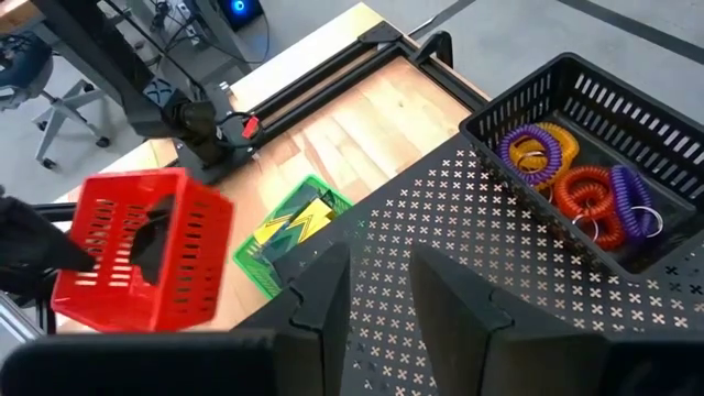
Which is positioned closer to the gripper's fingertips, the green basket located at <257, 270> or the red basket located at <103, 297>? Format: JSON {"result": "red basket"}
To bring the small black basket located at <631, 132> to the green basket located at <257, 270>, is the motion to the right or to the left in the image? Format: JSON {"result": "left"}
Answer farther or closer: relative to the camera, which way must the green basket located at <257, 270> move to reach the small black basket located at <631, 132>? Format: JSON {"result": "closer"}
